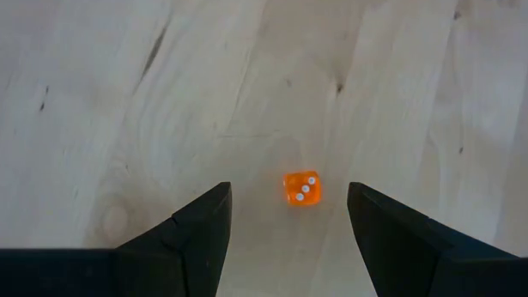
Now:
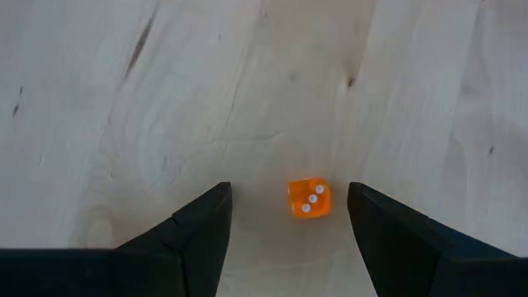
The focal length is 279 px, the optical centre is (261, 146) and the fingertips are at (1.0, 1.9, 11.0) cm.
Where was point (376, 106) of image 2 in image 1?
[362, 109]
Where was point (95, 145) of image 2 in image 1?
[112, 140]
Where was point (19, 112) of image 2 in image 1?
[44, 109]
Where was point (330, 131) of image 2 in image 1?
[321, 131]
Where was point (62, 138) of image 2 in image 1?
[82, 133]
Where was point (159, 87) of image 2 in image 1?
[170, 89]
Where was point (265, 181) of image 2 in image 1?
[264, 174]
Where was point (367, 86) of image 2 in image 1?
[354, 91]
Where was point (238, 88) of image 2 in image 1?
[241, 91]
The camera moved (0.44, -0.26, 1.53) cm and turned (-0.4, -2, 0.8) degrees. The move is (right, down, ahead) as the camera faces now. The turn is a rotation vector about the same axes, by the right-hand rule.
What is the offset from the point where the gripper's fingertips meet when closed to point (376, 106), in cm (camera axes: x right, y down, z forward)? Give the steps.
Same point in image 1: (362, 109)
Lens distortion: small
With the camera's turn undone = (362, 109) rotated by (0.4, 2, -0.8) degrees = (373, 105)
Parallax in x = 373 - 376 = -3 px, too small to triangulate
Depth by eye ≈ 12.8 cm
Right of the camera = (x - centre x) * depth / focal length = (376 - 261) * 12.8 / 279 = 5.3 cm
Down from the camera = (y - centre y) * depth / focal length = (106 - 146) * 12.8 / 279 = -1.8 cm
Offset = (right, down, depth) - fingertips = (5.3, -1.8, 12.8) - (1.0, 1.9, 11.0) = (4.3, -3.7, 1.8) cm
Between the fingers? no
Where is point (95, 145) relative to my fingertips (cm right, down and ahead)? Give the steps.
Same point in image 1: (112, 140)
Lens distortion: small
With the camera's turn undone = (112, 140) rotated by (0.4, 2, -0.8) degrees = (124, 140)
Parallax in x = 124 - 95 = 29 px
Pixels from centre = 124 - 261 = -137 px
Depth = (focal length * move right - pixels from centre * move ahead) / parallax = (279 * 0.44 - (-137) * 1.53) / 29 = (122.76 - (-209.61)) / 29 = 332.37 / 29 = 11.5 cm
Right of the camera = (x - centre x) * depth / focal length = (95 - 261) * 11.5 / 279 = -6.8 cm
Down from the camera = (y - centre y) * depth / focal length = (145 - 146) * 11.5 / 279 = 0.0 cm
Offset = (right, down, depth) - fingertips = (-6.8, 0.0, 11.5) - (1.0, 1.9, 11.0) = (-7.8, -1.9, 0.5) cm
Between the fingers? no
